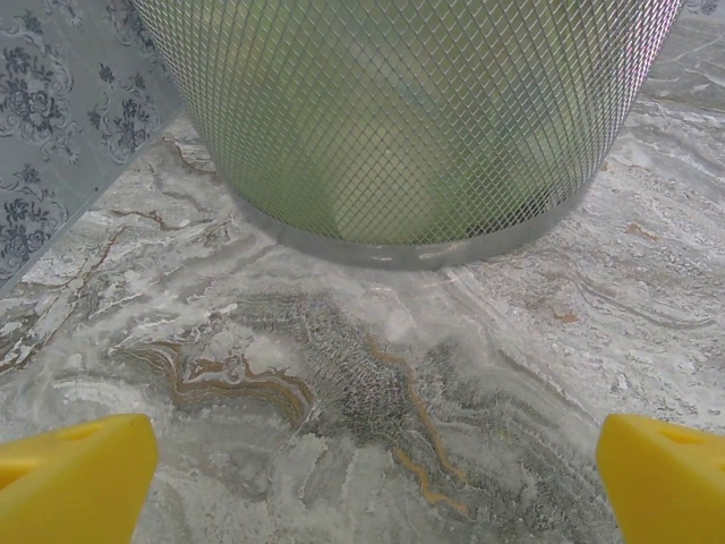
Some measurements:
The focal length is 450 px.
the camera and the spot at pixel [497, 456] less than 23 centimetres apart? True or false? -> true
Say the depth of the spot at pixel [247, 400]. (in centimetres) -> 16.3 centimetres
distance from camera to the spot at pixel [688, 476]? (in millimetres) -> 67 millimetres
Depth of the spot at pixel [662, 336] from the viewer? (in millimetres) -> 167 millimetres
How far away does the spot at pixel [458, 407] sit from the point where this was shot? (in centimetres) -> 15.6 centimetres
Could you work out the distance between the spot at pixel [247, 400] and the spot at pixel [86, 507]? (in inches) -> 3.5 inches
